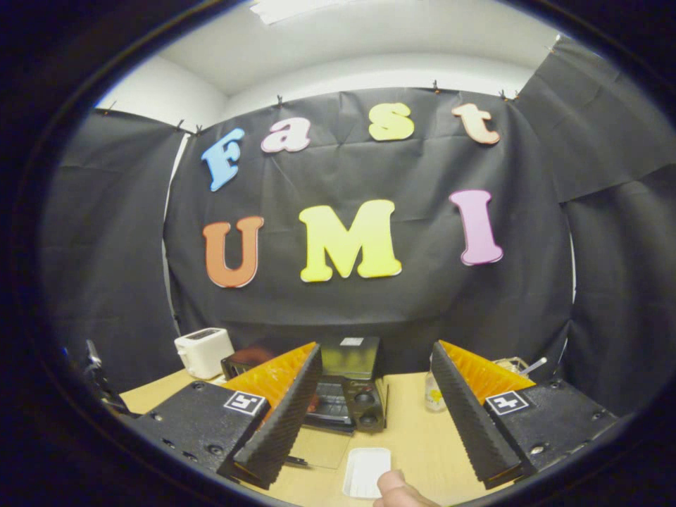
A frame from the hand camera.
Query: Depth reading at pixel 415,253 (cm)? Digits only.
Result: 71.5
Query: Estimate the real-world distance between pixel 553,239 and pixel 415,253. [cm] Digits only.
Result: 57.2
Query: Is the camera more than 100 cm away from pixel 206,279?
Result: No.
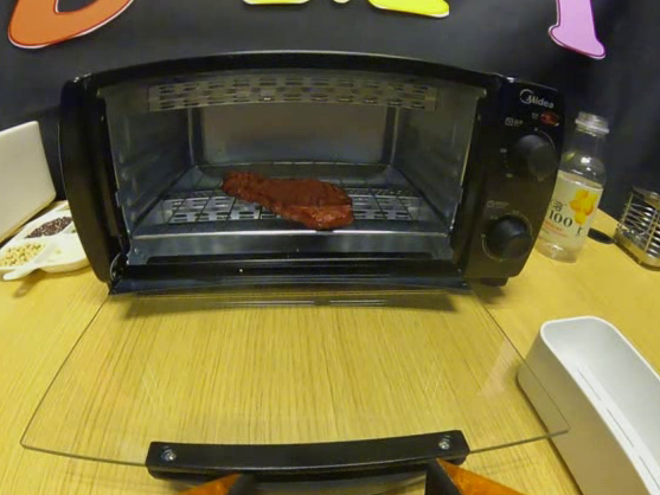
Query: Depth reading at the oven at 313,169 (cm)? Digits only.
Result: 42.8
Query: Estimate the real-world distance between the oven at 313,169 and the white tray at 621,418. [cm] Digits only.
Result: 39.7
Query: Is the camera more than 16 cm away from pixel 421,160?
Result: Yes.
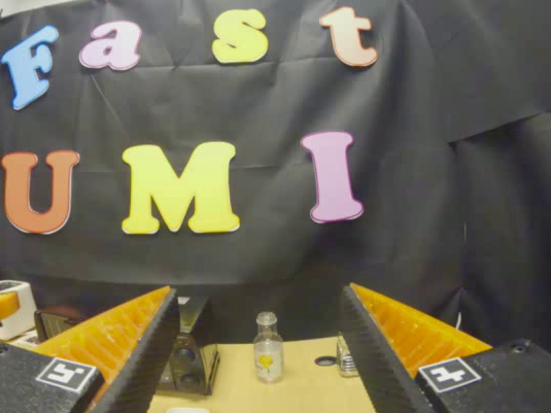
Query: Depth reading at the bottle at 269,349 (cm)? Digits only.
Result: 60.9
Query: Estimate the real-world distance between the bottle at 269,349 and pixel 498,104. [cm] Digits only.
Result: 88.7
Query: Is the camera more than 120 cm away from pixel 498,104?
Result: No.
